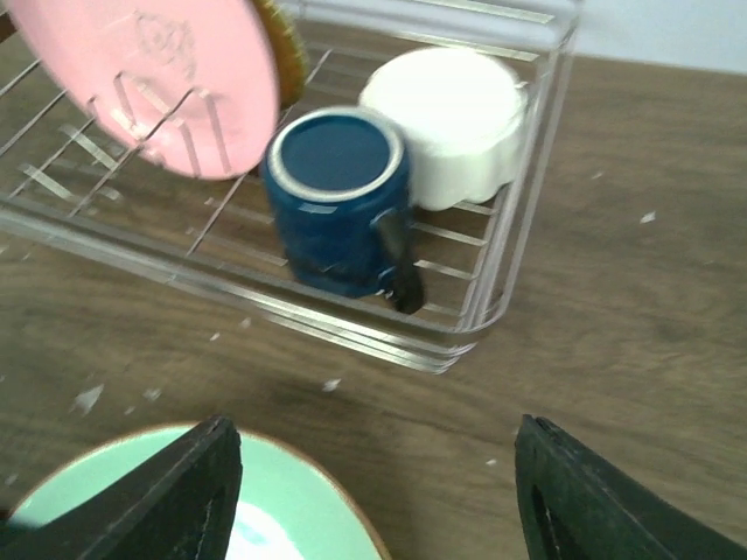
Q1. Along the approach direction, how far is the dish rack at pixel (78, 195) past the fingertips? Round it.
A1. 31 cm

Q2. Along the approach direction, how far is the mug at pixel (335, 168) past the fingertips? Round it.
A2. 17 cm

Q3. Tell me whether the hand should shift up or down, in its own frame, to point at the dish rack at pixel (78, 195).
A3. Down

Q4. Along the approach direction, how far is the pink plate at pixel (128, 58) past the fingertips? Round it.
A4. 30 cm

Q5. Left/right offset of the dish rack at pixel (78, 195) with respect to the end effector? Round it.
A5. 26 cm left

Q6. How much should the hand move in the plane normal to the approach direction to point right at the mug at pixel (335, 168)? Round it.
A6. 2 cm left, then 2 cm up

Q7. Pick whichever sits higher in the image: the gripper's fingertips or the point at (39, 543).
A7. The gripper's fingertips

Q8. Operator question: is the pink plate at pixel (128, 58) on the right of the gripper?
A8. No

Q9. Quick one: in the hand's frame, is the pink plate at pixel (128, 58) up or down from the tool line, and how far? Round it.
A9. 8 cm up

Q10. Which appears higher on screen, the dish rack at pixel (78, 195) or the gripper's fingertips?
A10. The dish rack at pixel (78, 195)

